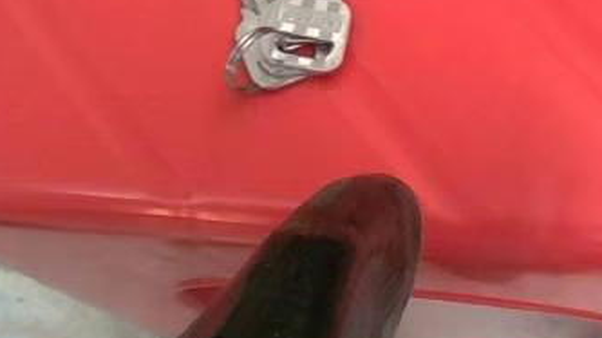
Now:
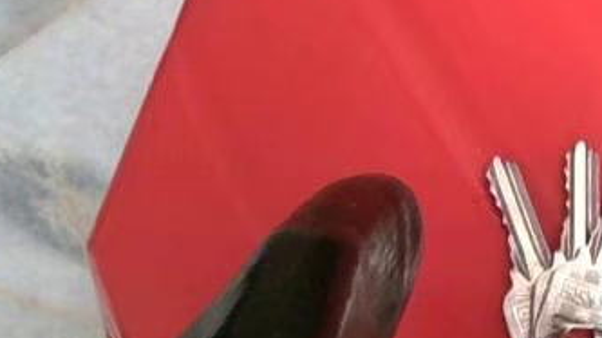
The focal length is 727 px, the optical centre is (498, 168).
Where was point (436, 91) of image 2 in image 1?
out of view
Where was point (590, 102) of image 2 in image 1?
out of view
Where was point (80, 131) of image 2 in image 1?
out of view
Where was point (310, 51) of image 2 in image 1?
out of view
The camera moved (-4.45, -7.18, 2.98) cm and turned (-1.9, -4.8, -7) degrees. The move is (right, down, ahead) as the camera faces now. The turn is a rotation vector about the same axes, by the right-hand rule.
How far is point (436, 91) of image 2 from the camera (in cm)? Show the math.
Same point in image 1: out of view, so can't triangulate
Estimated depth ≈ 16.6 cm
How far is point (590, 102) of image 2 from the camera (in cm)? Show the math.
Same point in image 1: out of view, so can't triangulate
Estimated depth ≈ 16.2 cm
